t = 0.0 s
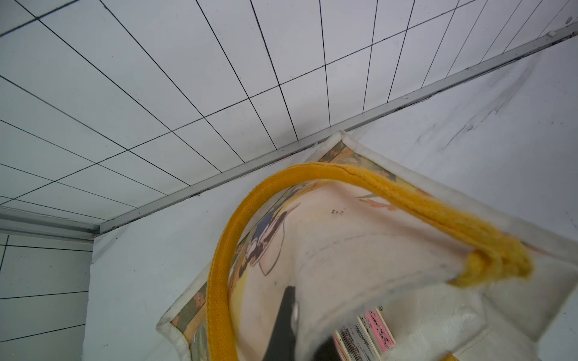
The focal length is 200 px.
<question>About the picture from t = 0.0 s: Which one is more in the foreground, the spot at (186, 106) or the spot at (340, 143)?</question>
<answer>The spot at (186, 106)</answer>
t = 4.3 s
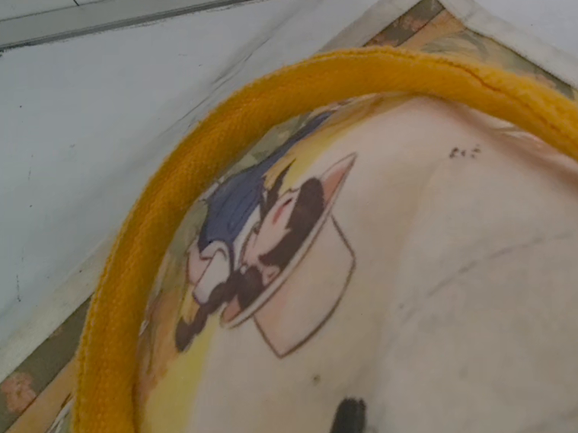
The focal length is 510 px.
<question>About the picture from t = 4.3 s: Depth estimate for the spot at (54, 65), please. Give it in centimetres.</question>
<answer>38.5 centimeters</answer>
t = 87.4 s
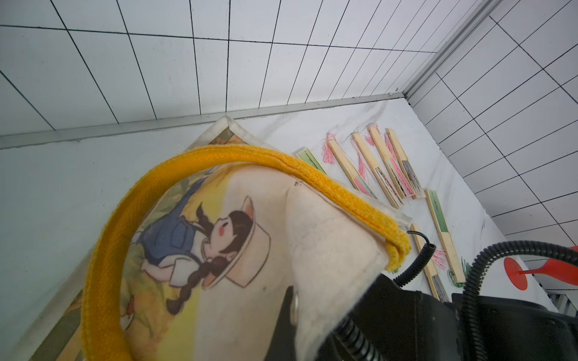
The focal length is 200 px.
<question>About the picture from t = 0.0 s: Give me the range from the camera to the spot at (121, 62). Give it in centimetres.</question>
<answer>22.8 centimeters</answer>
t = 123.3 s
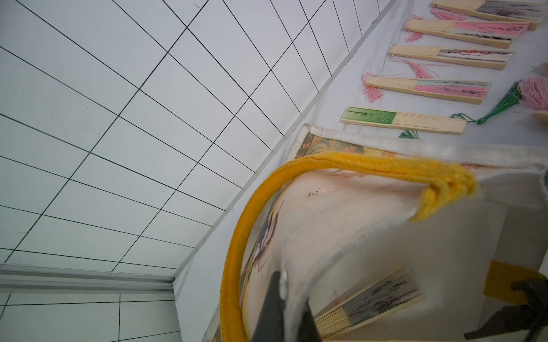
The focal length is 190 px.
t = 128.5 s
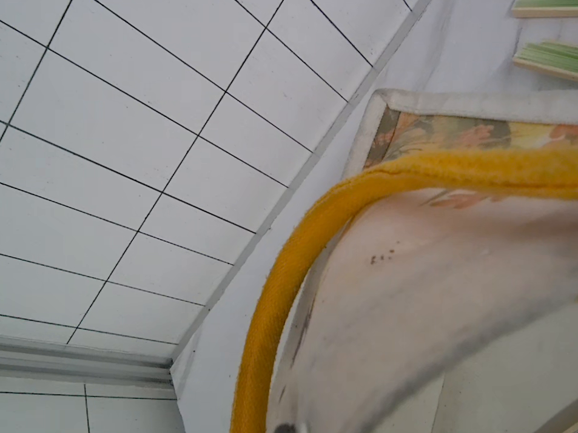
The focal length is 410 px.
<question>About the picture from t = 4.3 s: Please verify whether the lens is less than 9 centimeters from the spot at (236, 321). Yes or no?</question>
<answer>No</answer>
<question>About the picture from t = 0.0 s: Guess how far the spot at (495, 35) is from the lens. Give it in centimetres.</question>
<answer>37.4 centimeters</answer>
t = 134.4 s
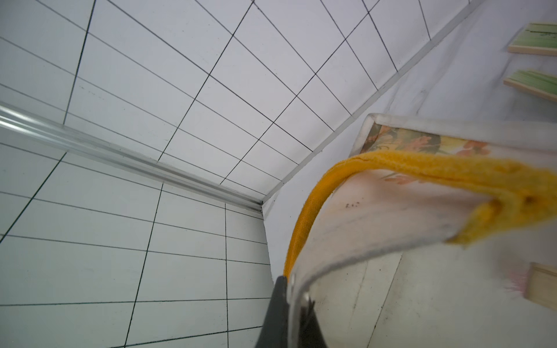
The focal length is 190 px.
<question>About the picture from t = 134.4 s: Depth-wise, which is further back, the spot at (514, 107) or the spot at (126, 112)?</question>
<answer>The spot at (126, 112)</answer>
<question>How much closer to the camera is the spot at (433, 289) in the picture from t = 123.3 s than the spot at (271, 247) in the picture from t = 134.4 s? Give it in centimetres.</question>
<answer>26.7 centimeters</answer>
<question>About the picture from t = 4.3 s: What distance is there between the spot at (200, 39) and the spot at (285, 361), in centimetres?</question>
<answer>29.3 centimeters</answer>
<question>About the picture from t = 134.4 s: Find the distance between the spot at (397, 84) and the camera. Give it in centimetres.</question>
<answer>40.8 centimeters</answer>
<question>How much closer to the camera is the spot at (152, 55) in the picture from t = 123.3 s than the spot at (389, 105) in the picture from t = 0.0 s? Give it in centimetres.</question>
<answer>11.1 centimeters</answer>
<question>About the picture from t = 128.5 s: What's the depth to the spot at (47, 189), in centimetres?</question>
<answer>43.0 centimeters</answer>
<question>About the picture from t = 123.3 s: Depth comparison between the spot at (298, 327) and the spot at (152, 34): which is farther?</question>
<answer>The spot at (152, 34)</answer>
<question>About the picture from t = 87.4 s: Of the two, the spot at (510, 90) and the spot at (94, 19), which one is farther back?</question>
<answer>The spot at (510, 90)</answer>
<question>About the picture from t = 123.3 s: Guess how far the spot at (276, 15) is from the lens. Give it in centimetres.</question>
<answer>40.0 centimeters</answer>
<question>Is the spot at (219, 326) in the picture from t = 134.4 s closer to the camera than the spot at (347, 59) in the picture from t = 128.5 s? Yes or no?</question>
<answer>Yes</answer>
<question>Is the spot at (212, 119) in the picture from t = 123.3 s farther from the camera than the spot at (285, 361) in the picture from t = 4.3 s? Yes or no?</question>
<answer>Yes</answer>
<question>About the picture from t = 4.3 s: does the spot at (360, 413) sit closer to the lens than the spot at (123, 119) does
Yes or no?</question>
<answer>Yes</answer>
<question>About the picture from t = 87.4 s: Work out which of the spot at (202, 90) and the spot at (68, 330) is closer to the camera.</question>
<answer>The spot at (68, 330)</answer>
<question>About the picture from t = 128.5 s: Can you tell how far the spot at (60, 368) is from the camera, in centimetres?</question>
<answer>52.0 centimeters</answer>
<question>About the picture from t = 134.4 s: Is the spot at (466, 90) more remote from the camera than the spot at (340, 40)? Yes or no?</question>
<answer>No</answer>
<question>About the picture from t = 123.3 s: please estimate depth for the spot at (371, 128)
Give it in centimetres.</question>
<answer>38.2 centimeters</answer>
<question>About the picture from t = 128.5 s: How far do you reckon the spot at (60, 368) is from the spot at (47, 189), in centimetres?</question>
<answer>22.7 centimeters</answer>
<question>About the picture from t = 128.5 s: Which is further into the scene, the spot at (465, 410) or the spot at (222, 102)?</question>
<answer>The spot at (222, 102)</answer>
